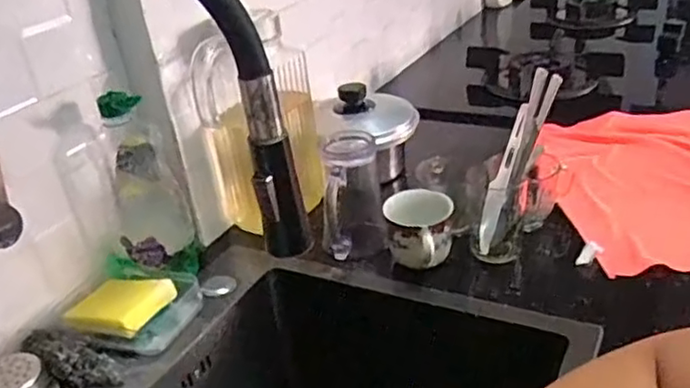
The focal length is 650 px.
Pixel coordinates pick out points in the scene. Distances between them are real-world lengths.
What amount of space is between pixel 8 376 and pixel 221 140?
327 mm

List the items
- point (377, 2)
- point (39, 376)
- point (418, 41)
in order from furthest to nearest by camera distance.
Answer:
point (418, 41) > point (377, 2) > point (39, 376)

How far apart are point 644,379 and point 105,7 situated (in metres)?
0.594

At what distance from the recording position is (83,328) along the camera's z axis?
0.647 metres

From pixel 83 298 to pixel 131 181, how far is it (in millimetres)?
132

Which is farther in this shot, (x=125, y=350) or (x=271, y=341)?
(x=271, y=341)

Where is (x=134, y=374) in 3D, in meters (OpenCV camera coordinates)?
(-0.197, 0.170, 0.613)

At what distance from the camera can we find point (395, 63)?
50.08 inches

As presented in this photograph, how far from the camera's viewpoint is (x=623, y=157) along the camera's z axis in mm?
873

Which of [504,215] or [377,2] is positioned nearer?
[504,215]

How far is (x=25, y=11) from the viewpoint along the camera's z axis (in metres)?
0.610

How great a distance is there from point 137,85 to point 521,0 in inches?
48.41

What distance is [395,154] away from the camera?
2.901 ft

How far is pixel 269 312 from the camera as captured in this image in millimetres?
729

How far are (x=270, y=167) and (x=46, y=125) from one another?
0.321m

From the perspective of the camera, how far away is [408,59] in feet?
4.290

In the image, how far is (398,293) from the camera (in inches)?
26.41

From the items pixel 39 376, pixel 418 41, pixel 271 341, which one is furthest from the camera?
pixel 418 41

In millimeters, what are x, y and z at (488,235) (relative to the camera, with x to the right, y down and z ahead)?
(152, 44, 689)

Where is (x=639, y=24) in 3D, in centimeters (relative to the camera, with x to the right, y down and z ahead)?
(63.1, -36.3, 140.0)

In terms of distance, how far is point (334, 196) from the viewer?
69.8cm

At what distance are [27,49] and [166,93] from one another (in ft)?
0.475

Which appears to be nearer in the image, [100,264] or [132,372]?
[132,372]
